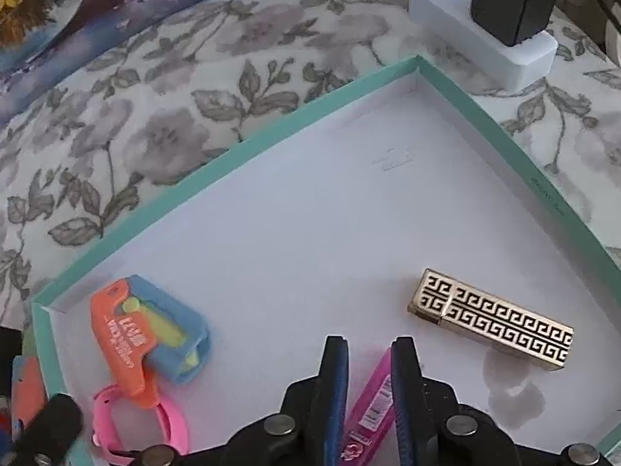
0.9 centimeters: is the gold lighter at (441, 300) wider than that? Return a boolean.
true
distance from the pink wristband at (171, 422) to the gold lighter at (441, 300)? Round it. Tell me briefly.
Estimated: 15 centimeters.
